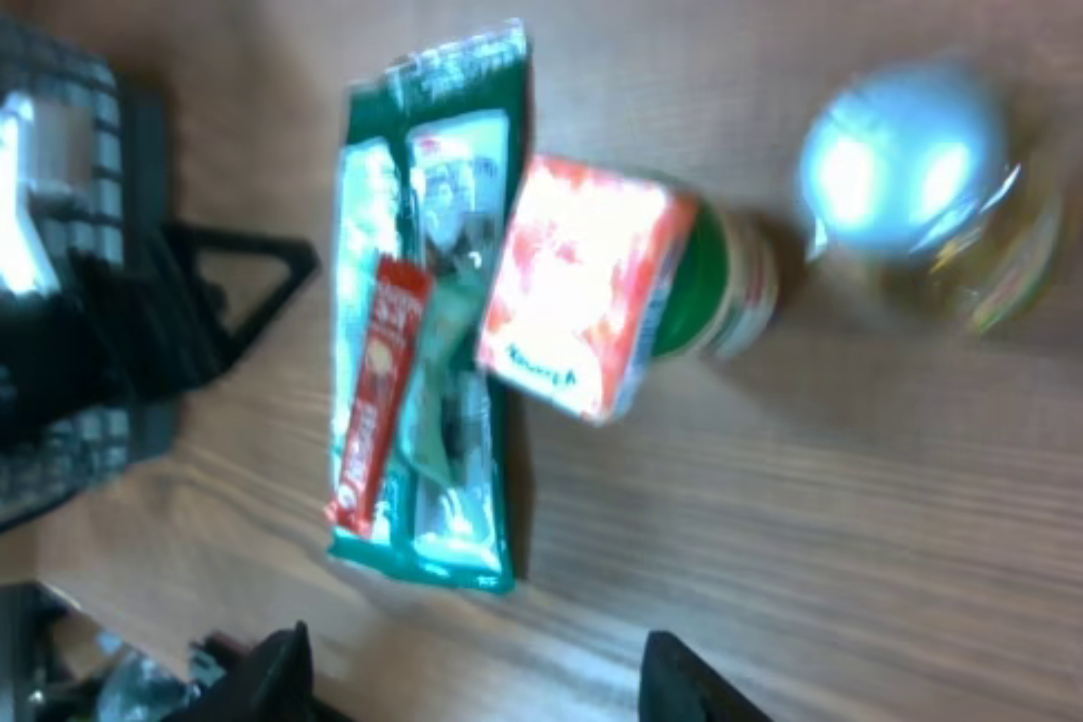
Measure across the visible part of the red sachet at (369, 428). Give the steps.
True size ≈ 14.7 cm
Opposite edges: (347, 526), (408, 264)
Size in pixels = √((408 − 347)² + (526 − 264)²) = 269 px
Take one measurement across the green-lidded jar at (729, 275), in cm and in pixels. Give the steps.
True size ≈ 5.3 cm
Opposite edges: (703, 354), (748, 219)
Size in pixels = √((748 − 703)² + (354 − 219)²) = 142 px
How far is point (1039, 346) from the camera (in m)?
0.24
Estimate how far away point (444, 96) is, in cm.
39.5
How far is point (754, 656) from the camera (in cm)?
30.9
